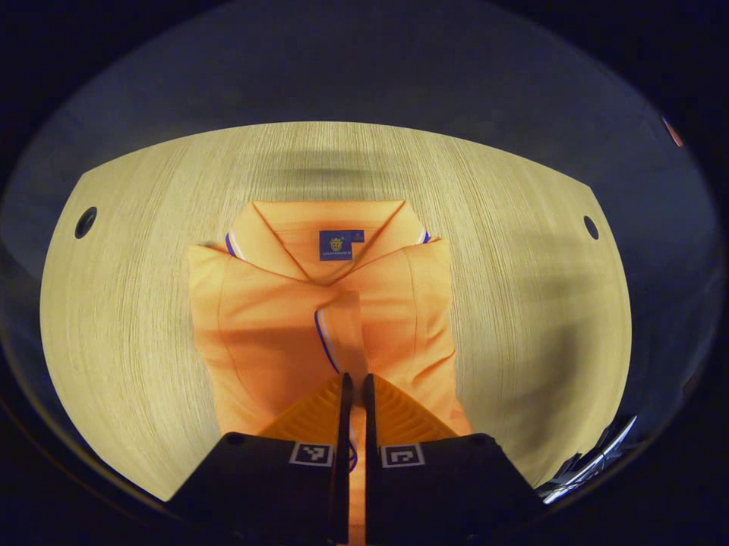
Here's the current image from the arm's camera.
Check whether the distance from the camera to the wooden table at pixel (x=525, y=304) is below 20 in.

yes

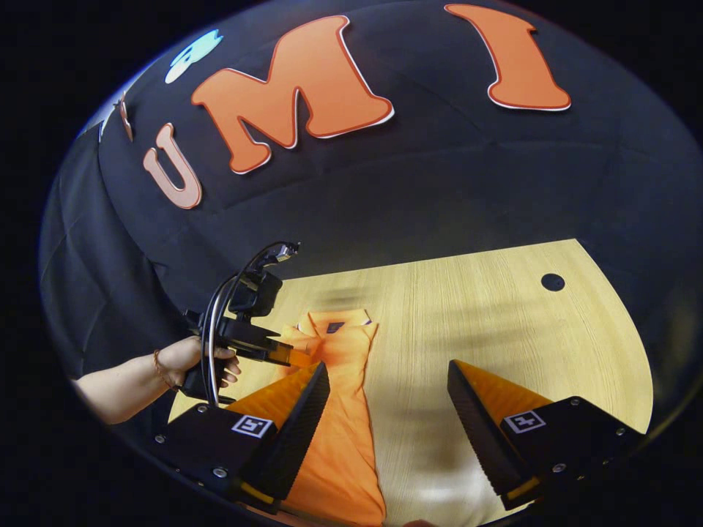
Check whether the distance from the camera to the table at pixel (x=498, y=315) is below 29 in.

yes

